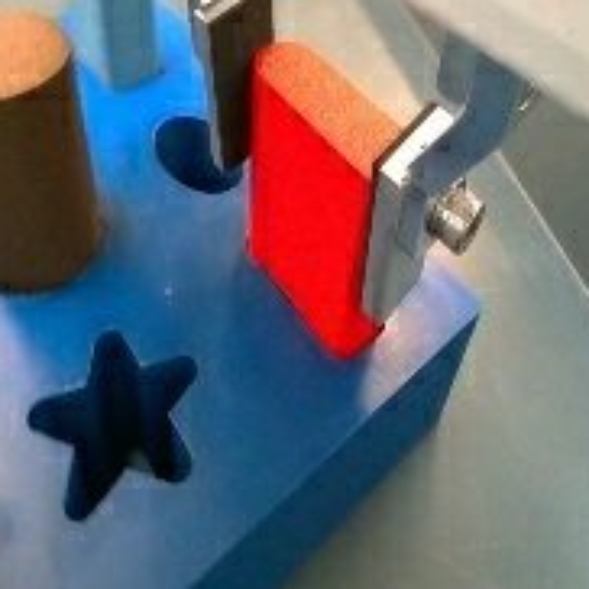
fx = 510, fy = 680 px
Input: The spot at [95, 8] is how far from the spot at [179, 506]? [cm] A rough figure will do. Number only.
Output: 16
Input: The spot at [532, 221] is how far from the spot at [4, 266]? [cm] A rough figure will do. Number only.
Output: 26
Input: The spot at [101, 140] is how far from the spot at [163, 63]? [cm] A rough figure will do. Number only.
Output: 5
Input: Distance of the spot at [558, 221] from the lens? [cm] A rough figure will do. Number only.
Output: 27
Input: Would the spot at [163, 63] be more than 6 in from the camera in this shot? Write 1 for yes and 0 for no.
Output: 1
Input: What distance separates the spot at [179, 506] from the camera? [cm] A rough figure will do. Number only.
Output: 13
